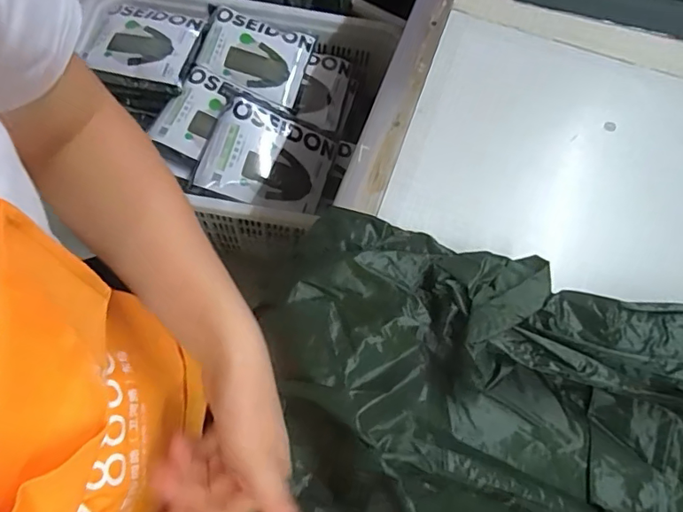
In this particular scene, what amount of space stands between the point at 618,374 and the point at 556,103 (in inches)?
14.15

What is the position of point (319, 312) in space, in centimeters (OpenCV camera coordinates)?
(-2.2, 5.5, 50.0)

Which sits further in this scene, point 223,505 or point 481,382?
point 481,382

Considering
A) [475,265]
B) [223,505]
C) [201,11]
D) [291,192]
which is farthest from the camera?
[201,11]

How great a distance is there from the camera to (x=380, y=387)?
17.50 inches

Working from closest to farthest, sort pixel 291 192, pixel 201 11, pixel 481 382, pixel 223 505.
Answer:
1. pixel 223 505
2. pixel 481 382
3. pixel 291 192
4. pixel 201 11

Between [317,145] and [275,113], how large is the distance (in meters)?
0.11

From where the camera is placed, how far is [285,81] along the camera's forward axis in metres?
1.25

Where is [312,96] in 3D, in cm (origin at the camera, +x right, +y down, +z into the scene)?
(-7.3, -39.7, 126.8)

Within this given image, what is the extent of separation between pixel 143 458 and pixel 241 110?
85.4 centimetres

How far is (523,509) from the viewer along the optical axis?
0.43 m

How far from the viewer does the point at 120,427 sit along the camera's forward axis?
0.34 meters

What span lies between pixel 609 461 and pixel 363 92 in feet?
3.53

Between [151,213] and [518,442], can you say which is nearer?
[151,213]

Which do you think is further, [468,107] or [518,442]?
[468,107]

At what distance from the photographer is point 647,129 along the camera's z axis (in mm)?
652

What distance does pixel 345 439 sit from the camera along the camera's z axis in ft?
1.35

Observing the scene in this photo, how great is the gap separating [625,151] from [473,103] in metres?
0.20

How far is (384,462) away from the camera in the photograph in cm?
39.8

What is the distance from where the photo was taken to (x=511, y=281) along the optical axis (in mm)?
490

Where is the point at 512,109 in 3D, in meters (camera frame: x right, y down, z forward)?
(0.214, -0.184, 0.647)

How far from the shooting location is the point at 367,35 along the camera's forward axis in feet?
4.14

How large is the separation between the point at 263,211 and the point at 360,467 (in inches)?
27.90
